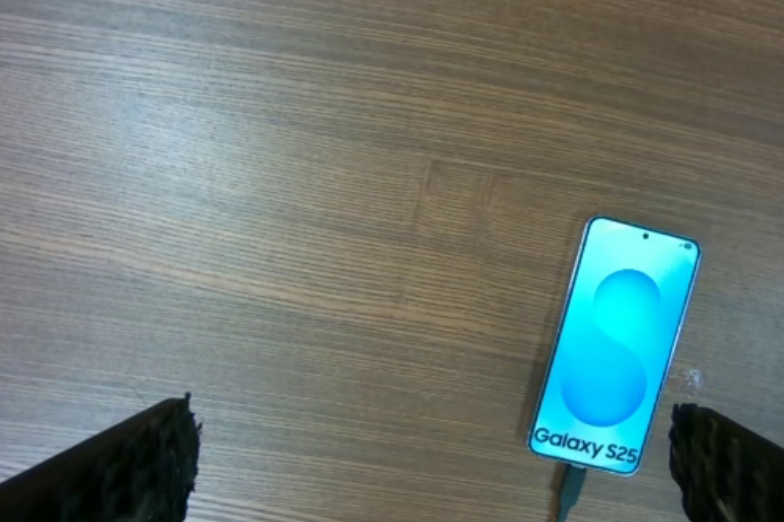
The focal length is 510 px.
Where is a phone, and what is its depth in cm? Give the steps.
Location: (637, 261)
Edge pixels: (583, 465), (646, 228)
Apparent size = √((646 - 583)² + (465 - 228)²) = 245 px
True size ≈ 14.6 cm
Depth = focal length × true size / apparent size = 510 × 14.6 / 245 = 30.4 cm
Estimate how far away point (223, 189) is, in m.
0.290
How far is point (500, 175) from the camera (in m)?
0.298
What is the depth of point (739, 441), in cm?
7.9
